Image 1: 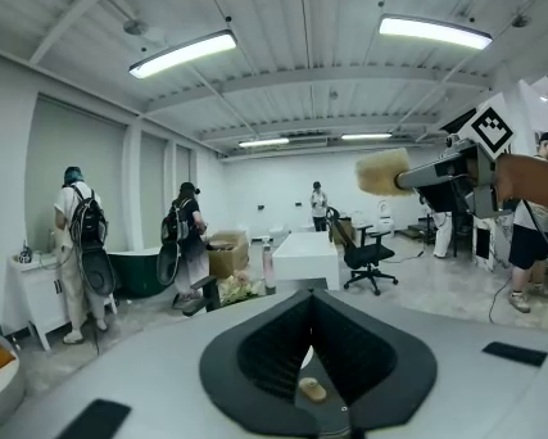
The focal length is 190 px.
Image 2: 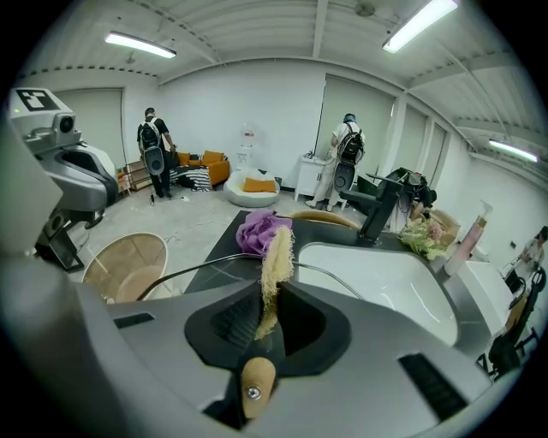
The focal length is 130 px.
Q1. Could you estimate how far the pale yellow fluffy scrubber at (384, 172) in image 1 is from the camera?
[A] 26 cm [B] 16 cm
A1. [A] 26 cm

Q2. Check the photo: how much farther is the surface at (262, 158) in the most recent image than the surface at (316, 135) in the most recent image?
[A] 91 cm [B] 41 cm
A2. [B] 41 cm

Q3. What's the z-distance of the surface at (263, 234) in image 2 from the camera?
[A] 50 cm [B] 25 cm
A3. [B] 25 cm

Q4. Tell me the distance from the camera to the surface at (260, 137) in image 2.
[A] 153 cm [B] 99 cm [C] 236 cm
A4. [C] 236 cm

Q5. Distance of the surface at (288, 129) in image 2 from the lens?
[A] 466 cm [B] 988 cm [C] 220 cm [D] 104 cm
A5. [C] 220 cm

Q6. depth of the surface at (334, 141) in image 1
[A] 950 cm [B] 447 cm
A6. [B] 447 cm

